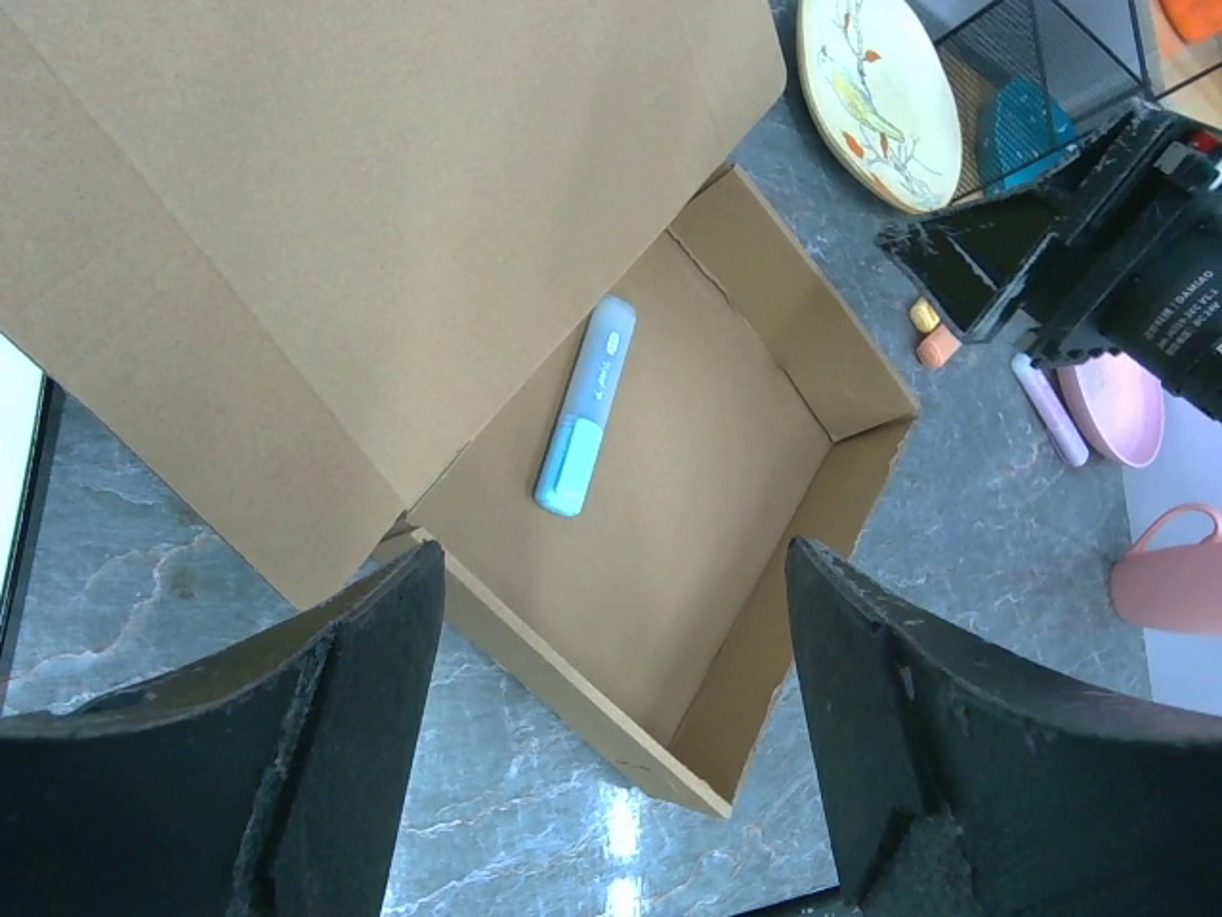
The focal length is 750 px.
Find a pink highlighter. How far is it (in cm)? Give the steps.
Position in the image: (1066, 440)
Opposite edges: (1016, 354), (1082, 464)
Size in pixels = sqrt((1082 - 1016)**2 + (464 - 354)**2) = 128 px
Real size ~ 11.8 cm
Distance from the camera = focal length * real size / size in pixels = 750 * 11.8 / 128 = 69.1 cm
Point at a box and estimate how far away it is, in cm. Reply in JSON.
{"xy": [312, 247], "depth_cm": 22.4}
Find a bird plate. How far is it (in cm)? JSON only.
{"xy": [881, 100], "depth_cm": 58.5}
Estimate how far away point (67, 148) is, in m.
0.175
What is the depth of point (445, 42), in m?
0.253
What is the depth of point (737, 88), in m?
0.375
